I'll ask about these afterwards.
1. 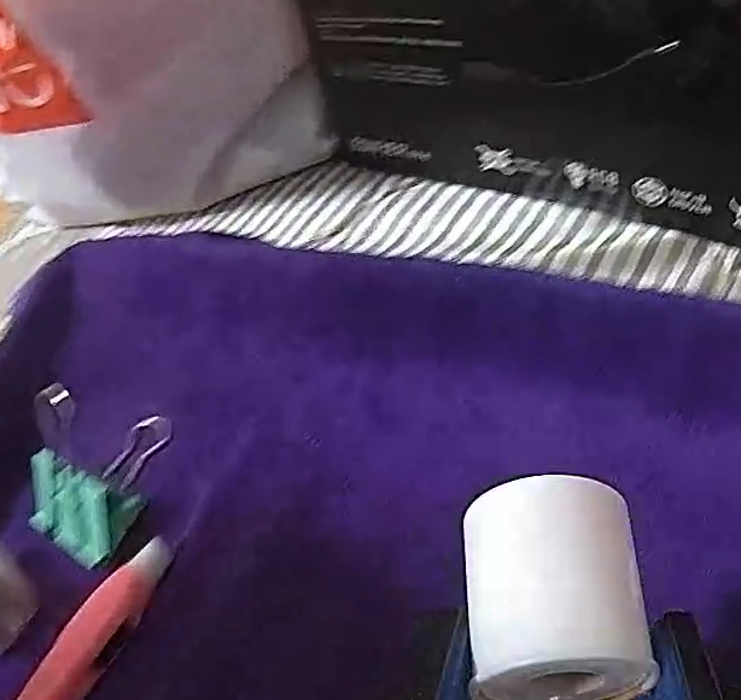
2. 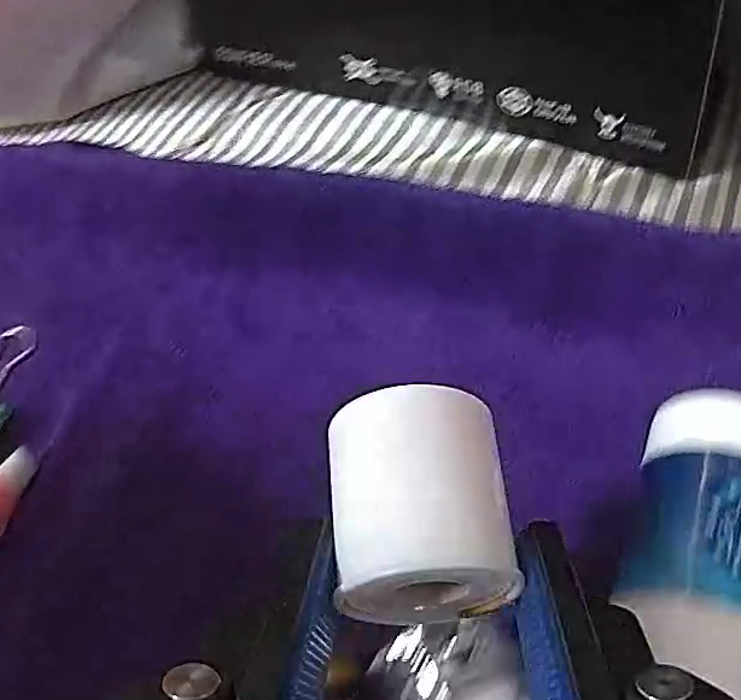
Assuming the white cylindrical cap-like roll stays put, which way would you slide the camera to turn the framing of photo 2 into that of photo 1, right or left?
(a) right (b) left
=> (b) left
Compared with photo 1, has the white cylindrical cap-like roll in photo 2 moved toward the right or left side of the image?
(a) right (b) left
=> (b) left
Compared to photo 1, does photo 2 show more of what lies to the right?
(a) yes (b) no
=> (a) yes
